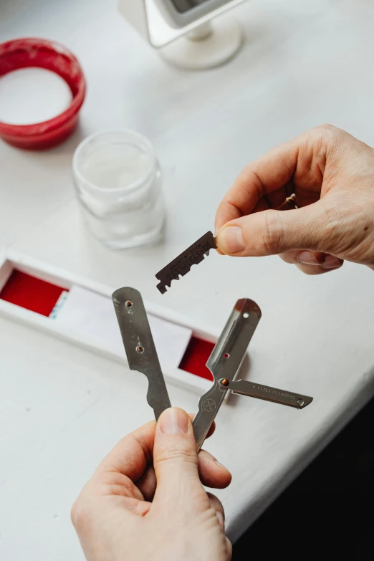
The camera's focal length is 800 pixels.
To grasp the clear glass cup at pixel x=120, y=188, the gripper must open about 2.0 inches.
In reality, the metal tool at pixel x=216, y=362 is 4.1 inches wide.
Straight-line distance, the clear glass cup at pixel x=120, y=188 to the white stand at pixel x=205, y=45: 5.9 inches.
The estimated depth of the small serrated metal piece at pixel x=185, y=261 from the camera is 16.0 inches.
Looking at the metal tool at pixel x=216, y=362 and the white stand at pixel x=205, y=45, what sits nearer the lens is the metal tool.
